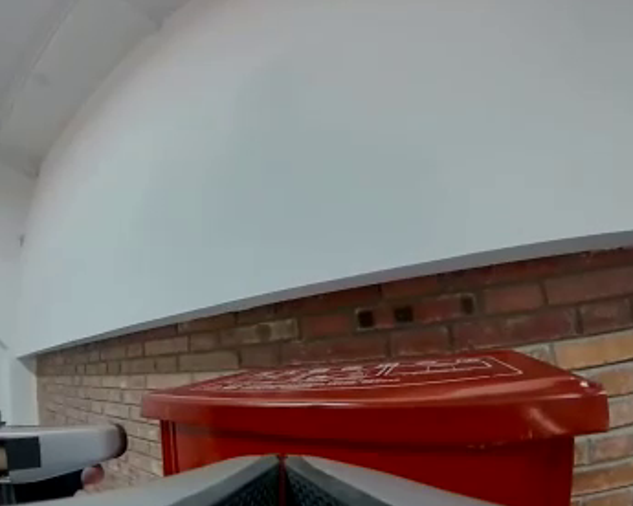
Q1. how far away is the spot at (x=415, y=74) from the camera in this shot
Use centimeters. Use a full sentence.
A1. The photo places the spot at (x=415, y=74) at a depth of 51.0 cm.

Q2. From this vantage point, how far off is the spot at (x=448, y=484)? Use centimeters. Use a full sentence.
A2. The photo places the spot at (x=448, y=484) at a depth of 11.3 cm.

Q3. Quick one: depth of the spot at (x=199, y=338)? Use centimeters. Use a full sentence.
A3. The spot at (x=199, y=338) sits 70.3 cm from the camera.

